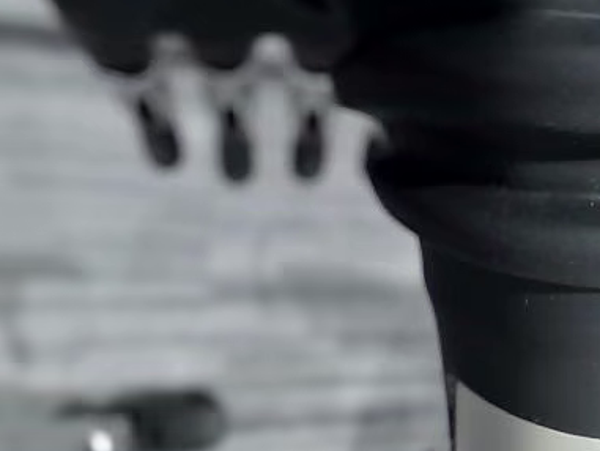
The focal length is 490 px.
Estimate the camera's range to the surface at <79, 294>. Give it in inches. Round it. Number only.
22
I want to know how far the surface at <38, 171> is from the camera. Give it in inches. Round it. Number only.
24
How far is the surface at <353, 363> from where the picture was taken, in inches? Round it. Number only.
24
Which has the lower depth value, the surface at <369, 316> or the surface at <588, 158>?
surface at <588, 158>
